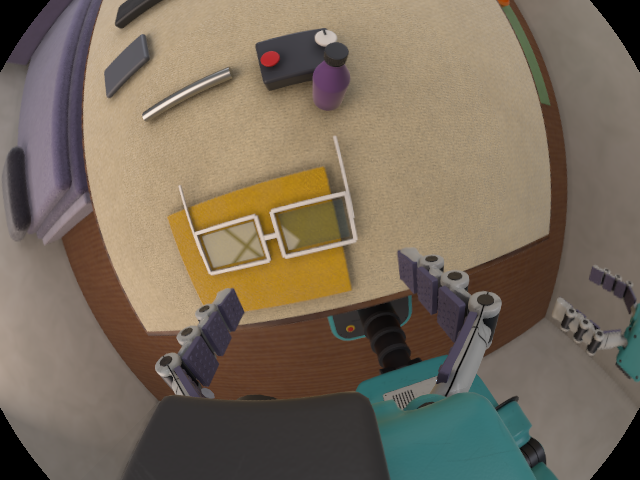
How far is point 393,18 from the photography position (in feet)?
1.006

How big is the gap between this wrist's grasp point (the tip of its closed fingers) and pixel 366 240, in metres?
0.338

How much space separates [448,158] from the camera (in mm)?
415

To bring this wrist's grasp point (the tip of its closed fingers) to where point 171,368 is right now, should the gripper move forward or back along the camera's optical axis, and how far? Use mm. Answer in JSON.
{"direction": "back", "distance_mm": 77}

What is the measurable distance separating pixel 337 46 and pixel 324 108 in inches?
6.95

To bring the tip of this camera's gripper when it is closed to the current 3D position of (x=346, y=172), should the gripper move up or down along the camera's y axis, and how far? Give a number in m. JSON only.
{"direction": "up", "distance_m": 0.167}

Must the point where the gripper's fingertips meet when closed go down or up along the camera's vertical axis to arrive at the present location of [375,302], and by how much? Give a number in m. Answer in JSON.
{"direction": "down", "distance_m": 0.128}

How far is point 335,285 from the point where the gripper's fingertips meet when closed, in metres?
0.340

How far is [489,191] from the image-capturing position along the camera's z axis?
438 mm

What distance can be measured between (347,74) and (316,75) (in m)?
0.046

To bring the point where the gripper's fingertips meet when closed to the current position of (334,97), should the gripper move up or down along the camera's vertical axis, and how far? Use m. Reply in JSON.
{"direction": "up", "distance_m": 0.266}

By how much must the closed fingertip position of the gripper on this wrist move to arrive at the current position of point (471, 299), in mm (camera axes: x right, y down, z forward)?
(64, -6, -75)

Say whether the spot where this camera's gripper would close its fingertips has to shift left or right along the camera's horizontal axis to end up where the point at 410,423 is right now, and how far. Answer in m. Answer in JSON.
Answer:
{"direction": "right", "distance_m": 0.019}

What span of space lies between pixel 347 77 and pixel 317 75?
1.77 inches

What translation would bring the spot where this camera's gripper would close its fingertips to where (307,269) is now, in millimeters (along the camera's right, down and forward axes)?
(-24, 33, 317)

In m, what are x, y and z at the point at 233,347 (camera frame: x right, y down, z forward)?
(-0.673, 0.836, 1.460)

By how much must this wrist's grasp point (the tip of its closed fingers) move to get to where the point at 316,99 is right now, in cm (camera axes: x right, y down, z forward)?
(-0.4, -28.7, 19.4)

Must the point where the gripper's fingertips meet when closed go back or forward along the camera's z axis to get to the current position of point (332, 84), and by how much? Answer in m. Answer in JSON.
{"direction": "forward", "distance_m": 0.116}

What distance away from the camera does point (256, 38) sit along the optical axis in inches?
12.71

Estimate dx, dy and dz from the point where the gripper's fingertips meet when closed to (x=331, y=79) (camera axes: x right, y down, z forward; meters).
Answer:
(0.019, -0.260, 0.105)
